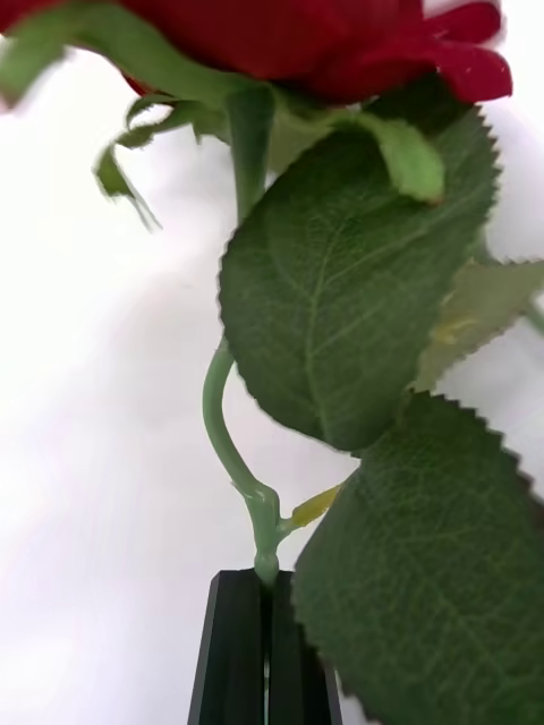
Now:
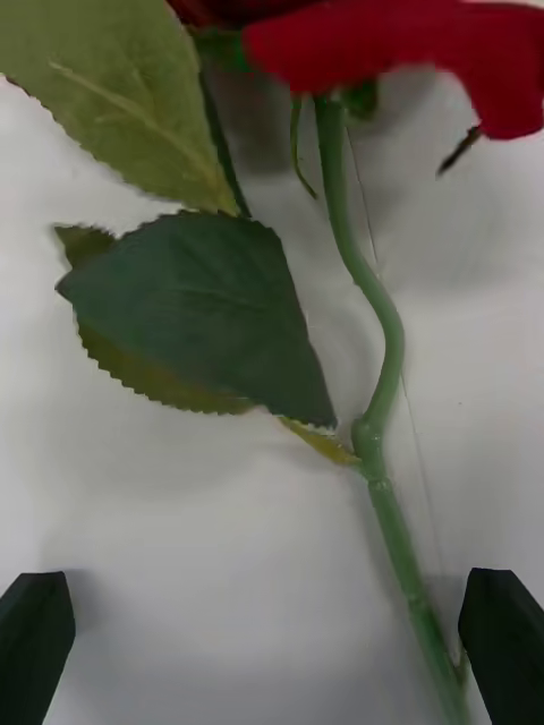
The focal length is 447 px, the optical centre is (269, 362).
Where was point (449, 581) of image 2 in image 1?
out of view
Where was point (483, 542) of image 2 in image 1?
out of view
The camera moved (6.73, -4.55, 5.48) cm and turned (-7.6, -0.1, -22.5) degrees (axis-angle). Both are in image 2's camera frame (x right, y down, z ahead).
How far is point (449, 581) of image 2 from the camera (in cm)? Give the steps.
In image 1: out of view, so can't triangulate
Depth ≈ 10.8 cm
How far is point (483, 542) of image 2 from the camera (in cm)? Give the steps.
In image 1: out of view, so can't triangulate
Depth ≈ 10.8 cm
